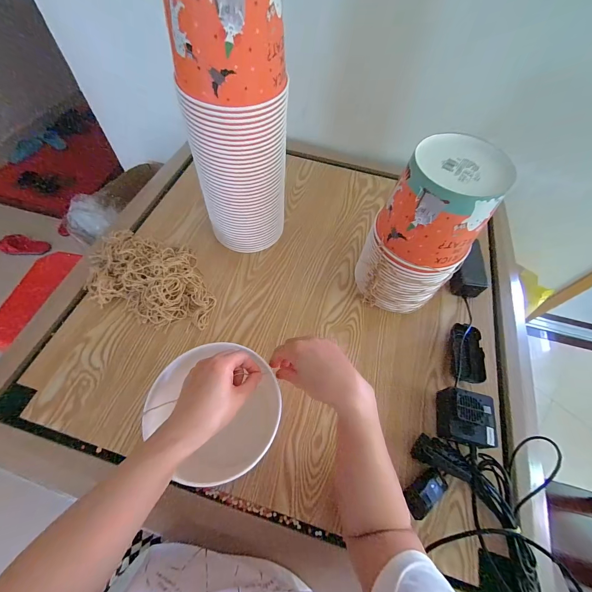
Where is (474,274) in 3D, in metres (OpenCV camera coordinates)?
(0.362, -0.044, 0.570)

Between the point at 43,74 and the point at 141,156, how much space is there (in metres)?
0.33

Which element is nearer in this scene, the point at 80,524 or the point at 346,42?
the point at 80,524

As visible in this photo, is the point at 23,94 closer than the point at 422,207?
No

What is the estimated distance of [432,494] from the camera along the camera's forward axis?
388 mm

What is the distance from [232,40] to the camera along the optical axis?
12.40 inches

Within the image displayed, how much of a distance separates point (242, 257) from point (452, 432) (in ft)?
1.64

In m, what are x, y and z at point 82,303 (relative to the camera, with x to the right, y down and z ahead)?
(-0.406, 0.014, 0.534)

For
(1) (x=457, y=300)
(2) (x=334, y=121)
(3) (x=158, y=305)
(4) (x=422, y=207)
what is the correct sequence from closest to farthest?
(4) (x=422, y=207) → (3) (x=158, y=305) → (1) (x=457, y=300) → (2) (x=334, y=121)

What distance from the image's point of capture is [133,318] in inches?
20.79

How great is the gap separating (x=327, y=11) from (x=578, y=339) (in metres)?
1.64

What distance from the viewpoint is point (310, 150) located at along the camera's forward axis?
2.932ft

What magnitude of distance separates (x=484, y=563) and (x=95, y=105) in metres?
1.49

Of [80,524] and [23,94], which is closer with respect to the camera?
[80,524]

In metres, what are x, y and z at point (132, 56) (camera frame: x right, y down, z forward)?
(-0.547, -0.800, 0.939)

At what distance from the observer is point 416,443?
446 mm

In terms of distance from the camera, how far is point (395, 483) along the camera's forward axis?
0.33 meters

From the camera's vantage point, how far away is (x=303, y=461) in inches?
17.08

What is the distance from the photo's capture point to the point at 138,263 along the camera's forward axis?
530mm

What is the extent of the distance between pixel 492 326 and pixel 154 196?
0.82 m

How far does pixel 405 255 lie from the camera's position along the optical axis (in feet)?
1.44

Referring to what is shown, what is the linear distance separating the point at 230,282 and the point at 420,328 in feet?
1.29

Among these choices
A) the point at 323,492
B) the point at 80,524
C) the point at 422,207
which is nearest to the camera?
the point at 80,524
